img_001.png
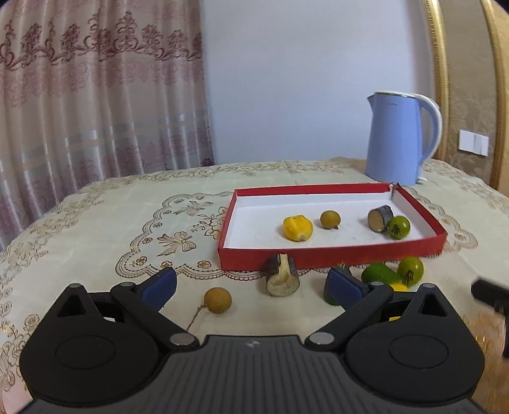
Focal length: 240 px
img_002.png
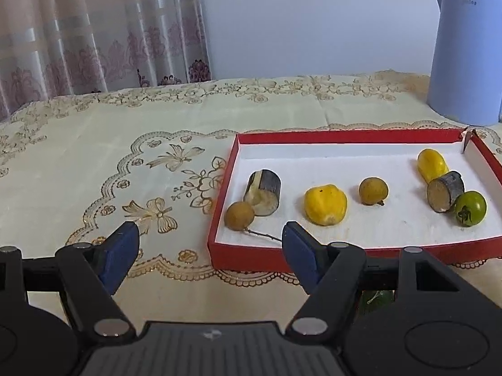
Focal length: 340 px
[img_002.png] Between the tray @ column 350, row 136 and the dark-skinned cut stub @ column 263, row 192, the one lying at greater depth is the tray.
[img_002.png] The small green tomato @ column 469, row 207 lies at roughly 25.1 cm from the camera.
